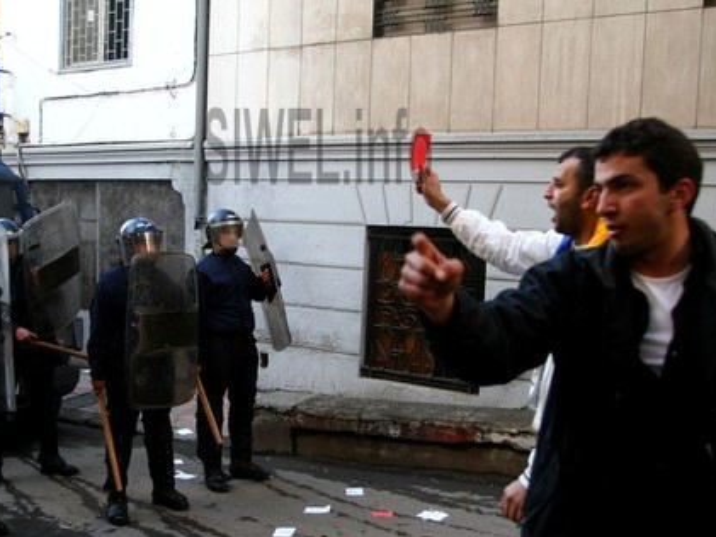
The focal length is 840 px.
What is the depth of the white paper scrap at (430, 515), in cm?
560.5
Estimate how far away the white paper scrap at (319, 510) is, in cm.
570.7
